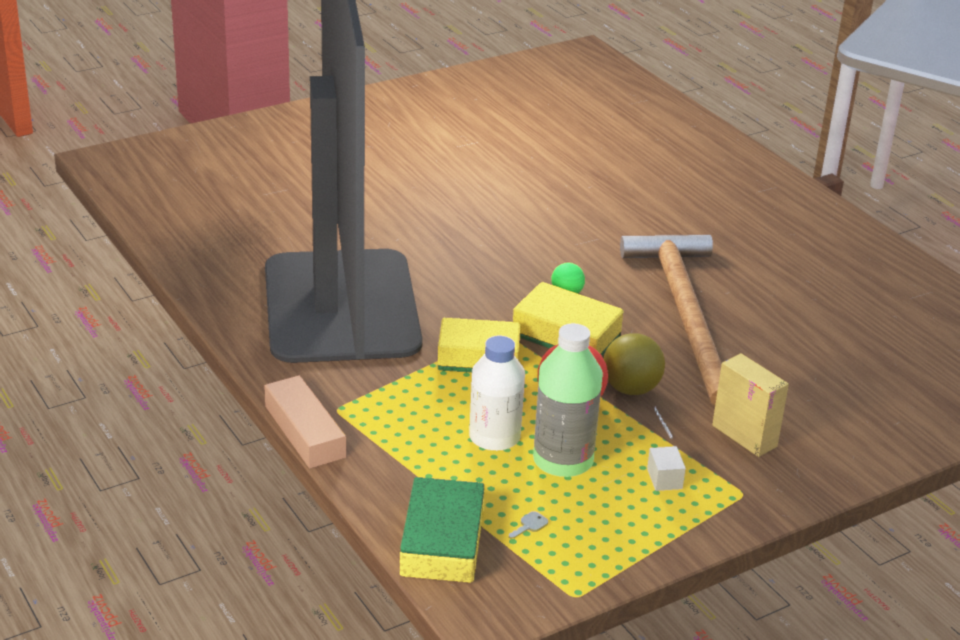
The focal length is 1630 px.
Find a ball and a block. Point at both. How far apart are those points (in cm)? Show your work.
Ball: at (568, 278), depth ≈ 189.4 cm
Block: at (666, 468), depth ≈ 161.7 cm
Gap in the image plane ≈ 21.3 cm
Depth gap = 189.4 - 161.7 = 27.7 cm
Straight-line distance = √(gap in the image plane² + depth gap²) = √(21.3² + 27.7²) = 34.9 cm
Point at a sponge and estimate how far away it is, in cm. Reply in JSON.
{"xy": [564, 309], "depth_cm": 183.1}
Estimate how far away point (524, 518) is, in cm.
158.1
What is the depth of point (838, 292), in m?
1.953
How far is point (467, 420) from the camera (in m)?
1.712
